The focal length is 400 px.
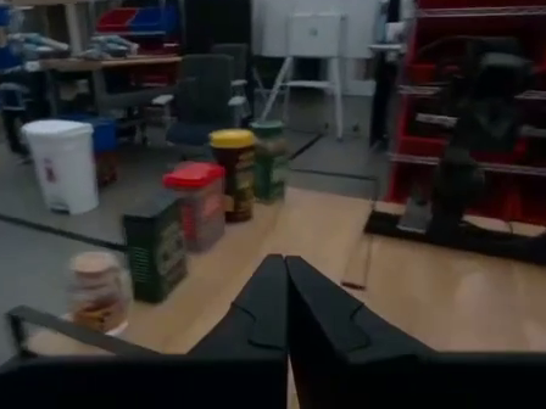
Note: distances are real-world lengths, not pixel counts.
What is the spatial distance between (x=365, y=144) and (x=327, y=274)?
4.56 metres

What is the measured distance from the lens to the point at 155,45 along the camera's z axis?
193.69 inches

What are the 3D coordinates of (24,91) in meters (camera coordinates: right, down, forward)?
(-2.173, -0.987, 3.338)

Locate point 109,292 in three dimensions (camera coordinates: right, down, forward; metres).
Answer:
(-0.119, 0.064, 0.279)

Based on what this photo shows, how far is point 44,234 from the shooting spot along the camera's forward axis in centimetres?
242.8

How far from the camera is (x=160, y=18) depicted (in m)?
4.91

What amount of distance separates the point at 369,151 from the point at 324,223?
4.13 meters

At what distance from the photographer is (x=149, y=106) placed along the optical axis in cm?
373.8

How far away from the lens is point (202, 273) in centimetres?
37.6

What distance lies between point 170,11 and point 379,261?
201.17 inches

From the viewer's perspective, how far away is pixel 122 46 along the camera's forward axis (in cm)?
379.2

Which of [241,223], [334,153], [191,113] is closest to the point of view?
[241,223]

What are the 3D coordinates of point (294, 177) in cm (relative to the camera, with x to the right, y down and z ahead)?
(18.5, -24.4, 354.8)

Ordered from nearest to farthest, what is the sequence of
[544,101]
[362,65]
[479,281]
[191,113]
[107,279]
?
[107,279]
[479,281]
[544,101]
[191,113]
[362,65]

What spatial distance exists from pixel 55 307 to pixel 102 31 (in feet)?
14.89

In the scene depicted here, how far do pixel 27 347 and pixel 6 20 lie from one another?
19.905ft

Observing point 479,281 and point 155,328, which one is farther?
point 479,281

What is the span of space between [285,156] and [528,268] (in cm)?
47.7

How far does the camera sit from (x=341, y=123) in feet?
17.40

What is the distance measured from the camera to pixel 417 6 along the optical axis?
1838 millimetres

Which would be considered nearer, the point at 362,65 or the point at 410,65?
the point at 410,65

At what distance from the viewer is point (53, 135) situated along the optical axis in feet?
8.09

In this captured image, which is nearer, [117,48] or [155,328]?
[155,328]
